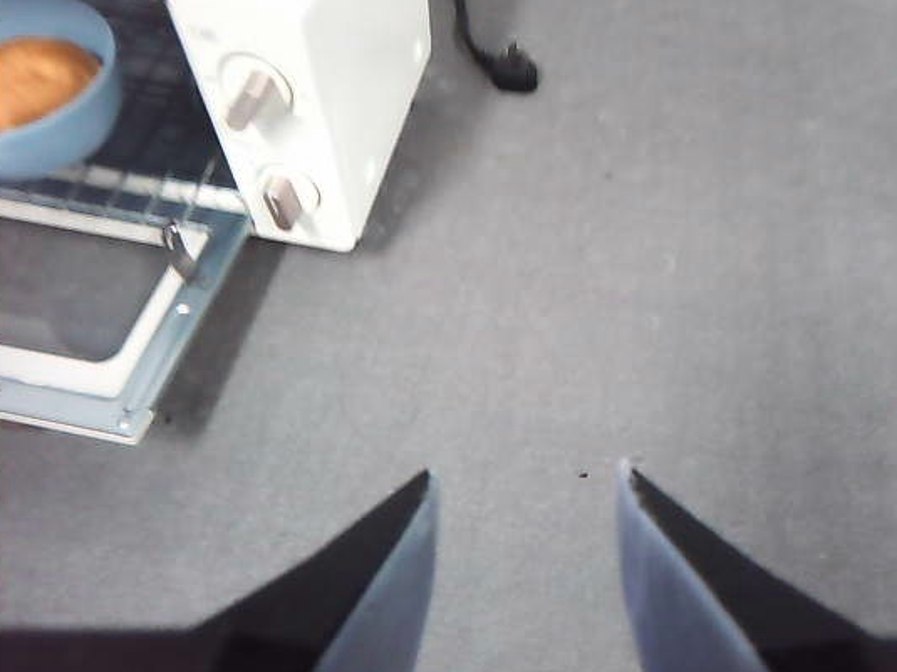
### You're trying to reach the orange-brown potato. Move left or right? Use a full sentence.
With respect to the fingers, the orange-brown potato is located on the left.

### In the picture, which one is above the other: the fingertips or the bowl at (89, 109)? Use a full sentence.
In the picture, the bowl at (89, 109) is above the fingertips.

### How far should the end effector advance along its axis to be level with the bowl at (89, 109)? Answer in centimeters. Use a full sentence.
The bowl lies ahead of the gripper tips, along the gripper axis, by 30.4 centimeters.

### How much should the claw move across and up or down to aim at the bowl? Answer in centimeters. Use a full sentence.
Before approaching the bowl, the arm must first move 23.6 centimeters left and 4.1 centimeters up.

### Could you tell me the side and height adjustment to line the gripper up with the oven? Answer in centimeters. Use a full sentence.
Lining up the fingers on the oven means moving them 10.1 centimeters left and 6.6 centimeters up.

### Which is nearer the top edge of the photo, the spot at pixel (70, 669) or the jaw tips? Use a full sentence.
The jaw tips are closer to the top edge than the spot at pixel (70, 669).

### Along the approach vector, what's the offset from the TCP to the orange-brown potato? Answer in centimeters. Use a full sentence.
Counting only the direction the gripper points, the orange-brown potato is ahead of the jaw tips by 30.9 centimeters.

